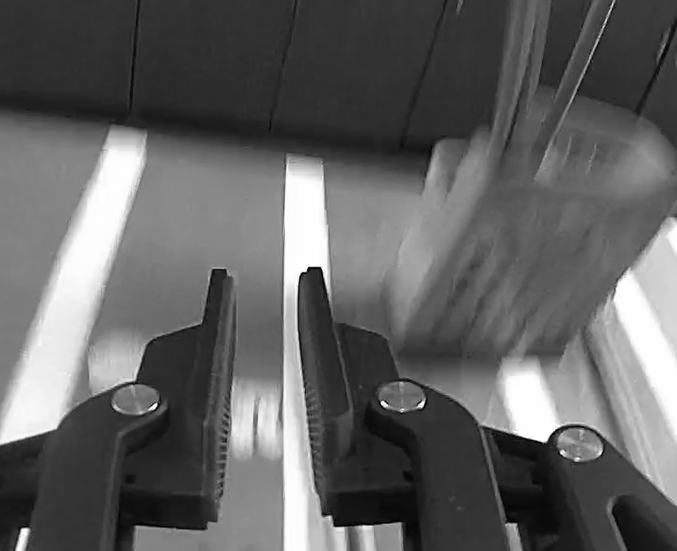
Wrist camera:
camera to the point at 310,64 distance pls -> ~1.4 m.
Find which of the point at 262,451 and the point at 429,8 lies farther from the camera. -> The point at 429,8.
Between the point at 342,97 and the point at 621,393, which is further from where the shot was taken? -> The point at 342,97.
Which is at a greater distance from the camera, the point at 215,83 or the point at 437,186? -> The point at 215,83.
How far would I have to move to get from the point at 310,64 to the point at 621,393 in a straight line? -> ~1.3 m.
